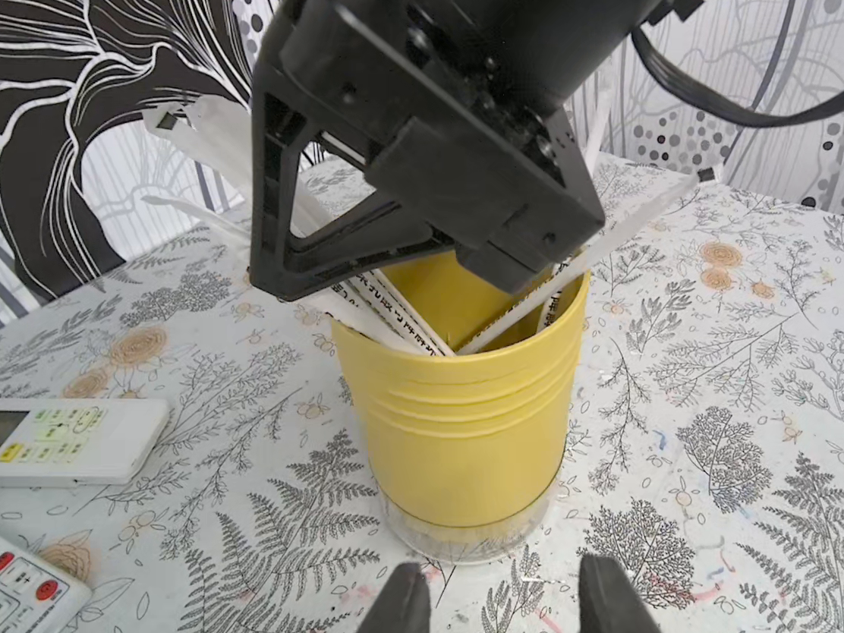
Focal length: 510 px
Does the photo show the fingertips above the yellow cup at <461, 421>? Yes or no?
No.
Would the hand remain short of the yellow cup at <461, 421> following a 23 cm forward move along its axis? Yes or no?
No.
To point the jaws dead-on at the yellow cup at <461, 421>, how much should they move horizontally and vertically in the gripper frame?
Left: 1.4 cm, then down: 4.4 cm.
